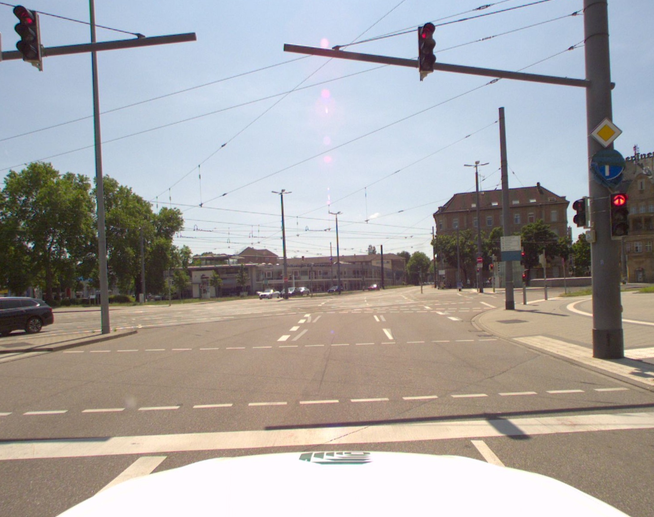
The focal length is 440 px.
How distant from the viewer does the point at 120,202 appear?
67964mm

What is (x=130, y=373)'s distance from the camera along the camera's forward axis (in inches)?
317

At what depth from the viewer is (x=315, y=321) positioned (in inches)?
747

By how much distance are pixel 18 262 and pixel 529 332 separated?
6907 centimetres

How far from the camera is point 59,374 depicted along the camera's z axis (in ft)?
26.8

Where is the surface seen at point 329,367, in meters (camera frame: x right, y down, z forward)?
(0.05, 2.08, 8.22)

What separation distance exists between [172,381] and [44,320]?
13827 mm

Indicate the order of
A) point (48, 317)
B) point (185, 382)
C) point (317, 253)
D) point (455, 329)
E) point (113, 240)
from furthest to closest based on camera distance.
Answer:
point (113, 240), point (317, 253), point (48, 317), point (455, 329), point (185, 382)

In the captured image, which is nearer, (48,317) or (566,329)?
(566,329)

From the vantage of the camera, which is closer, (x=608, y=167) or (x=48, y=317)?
(x=608, y=167)

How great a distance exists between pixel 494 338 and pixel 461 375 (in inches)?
227

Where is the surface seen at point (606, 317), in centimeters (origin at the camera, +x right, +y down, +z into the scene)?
(978, 206, 1508)

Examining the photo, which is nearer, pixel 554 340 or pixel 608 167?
pixel 608 167

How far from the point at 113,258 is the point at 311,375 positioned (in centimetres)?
6661

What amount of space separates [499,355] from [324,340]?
511cm

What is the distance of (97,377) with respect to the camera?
768 centimetres

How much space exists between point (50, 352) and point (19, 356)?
2.24ft

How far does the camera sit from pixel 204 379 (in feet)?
23.9

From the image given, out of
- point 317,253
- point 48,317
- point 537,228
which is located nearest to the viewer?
point 48,317

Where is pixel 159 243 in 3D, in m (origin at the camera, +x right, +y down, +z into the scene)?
(-27.86, -2.26, 73.09)

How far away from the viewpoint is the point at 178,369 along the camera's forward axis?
8396mm

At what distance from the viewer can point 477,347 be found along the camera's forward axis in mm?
10507

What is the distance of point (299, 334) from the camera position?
14439 millimetres
